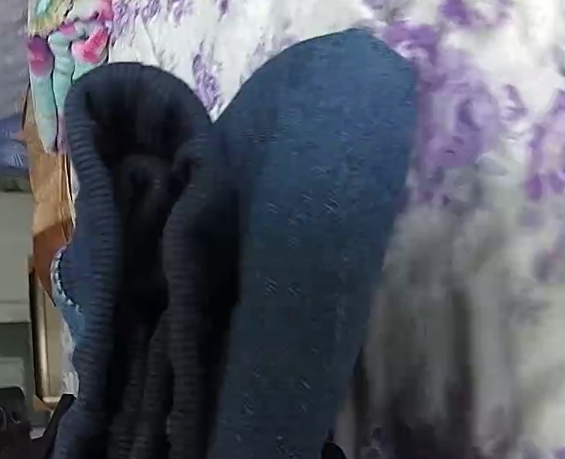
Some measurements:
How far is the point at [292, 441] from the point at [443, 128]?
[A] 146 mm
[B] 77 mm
B

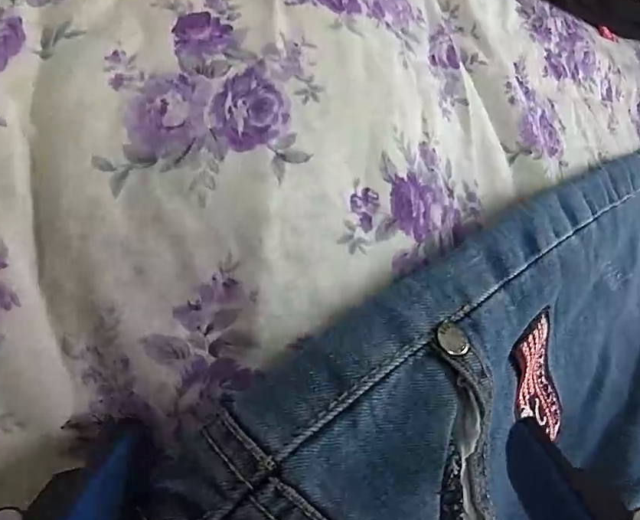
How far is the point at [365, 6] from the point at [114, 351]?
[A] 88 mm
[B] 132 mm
B

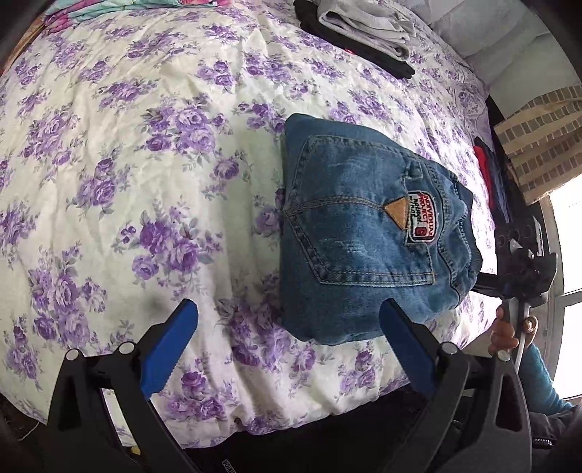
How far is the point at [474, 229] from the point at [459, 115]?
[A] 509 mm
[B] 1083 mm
A

